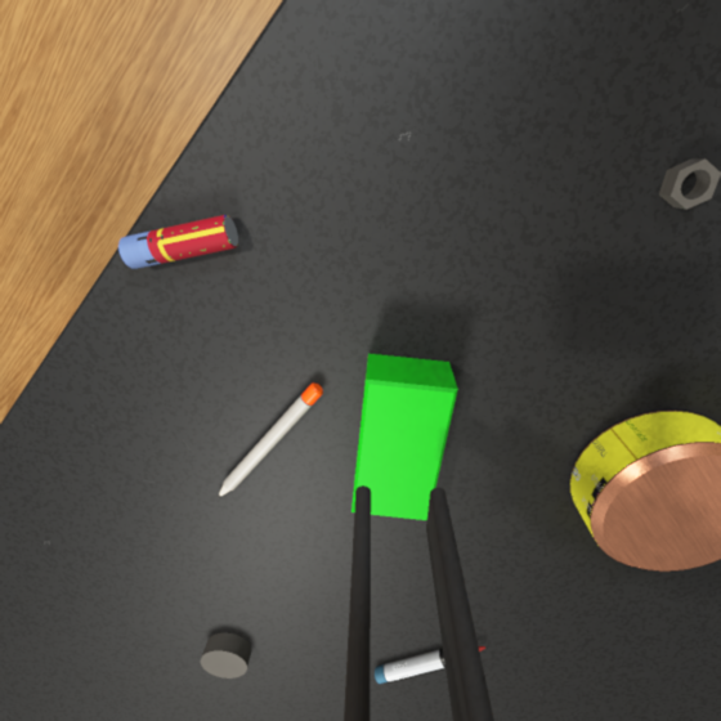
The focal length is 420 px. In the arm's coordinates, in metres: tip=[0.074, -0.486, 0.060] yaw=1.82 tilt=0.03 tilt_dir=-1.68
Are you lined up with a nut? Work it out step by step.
Nut: pixel (701, 187)
Where the gripper would land: (394, 398)
Error right in the picture ≈ 0.122 m
Error up in the picture ≈ 0.089 m
Picture right, in the arm's axes = (cos(yaw), sin(yaw)) = (cos(1.82), sin(1.82)) = (-0.247, 0.969)
Picture up, in the arm's axes = (-sin(yaw), cos(yaw)) = (-0.969, -0.247)
Move = error right × picture right + error up × picture up = 0.122 × (-0.247, 0.969) + 0.089 × (-0.969, -0.247) = (-0.116, 0.096) m
Goal = tip + move = (0.074, -0.486) + (-0.116, 0.096) = (-0.042, -0.390) m
Length of the move = √((-0.116)² + 0.096²) = 0.151 m
Lined up (within 0.02 m)? 0.151 ≥ 0.02, so no
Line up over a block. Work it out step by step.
Block: pixel (403, 433)
Where the gripper would land: (394, 398)
Error right in the picture ≈ 0.005 m
Error up in the picture ≈ -0.019 m
Picture right, in the arm's axes = (cos(yaw), sin(yaw)) = (cos(1.82), sin(1.82)) = (-0.247, 0.969)
Picture up, in the arm's axes = (-sin(yaw), cos(yaw)) = (-0.969, -0.247)
Move = error right × picture right + error up × picture up = 0.005 × (-0.247, 0.969) + (-0.019) × (-0.969, -0.247) = (0.017, 0.010) m
Goal = tip + move = (0.074, -0.486) + (0.017, 0.010) = (0.091, -0.476) m
Length of the move = √(0.017² + 0.010²) = 0.01972 m
Lined up to begin with (within 0.02 m)? 0.01972 < 0.02, so yes
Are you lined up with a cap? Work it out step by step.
Cap: pixel (227, 655)
Where the gripper would land: (394, 398)
Error right in the picture ≈ -0.117 m
Error up in the picture ≈ -0.241 m
Picture right, in the arm's axes = (cos(yaw), sin(yaw)) = (cos(1.82), sin(1.82)) = (-0.247, 0.969)
Picture up, in the arm's axes = (-sin(yaw), cos(yaw)) = (-0.969, -0.247)
Move = error right × picture right + error up × picture up = -0.117 × (-0.247, 0.969) + (-0.241) × (-0.969, -0.247) = (0.262, -0.054) m
Goal = tip + move = (0.074, -0.486) + (0.262, -0.054) = (0.336, -0.540) m
Length of the move = √(0.262² + (-0.054)²) = 0.268 m
Lined up (within 0.02 m)? 0.268 ≥ 0.02, so no
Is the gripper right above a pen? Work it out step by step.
Pen: pixel (272, 437)
Where the gripper would land: (394, 398)
Error right in the picture ≈ -0.066 m
Error up in the picture ≈ -0.041 m
Picture right, in the arm's axes = (cos(yaw), sin(yaw)) = (cos(1.82), sin(1.82)) = (-0.247, 0.969)
Picture up, in the arm's axes = (-sin(yaw), cos(yaw)) = (-0.969, -0.247)
Move = error right × picture right + error up × picture up = -0.066 × (-0.247, 0.969) + (-0.041) × (-0.969, -0.247) = (0.056, -0.054) m
Goal = tip + move = (0.074, -0.486) + (0.056, -0.054) = (0.130, -0.540) m
Length of the move = √(0.056² + (-0.054)²) = 0.078 m
Lined up (within 0.02 m)? 0.078 ≥ 0.02, so no
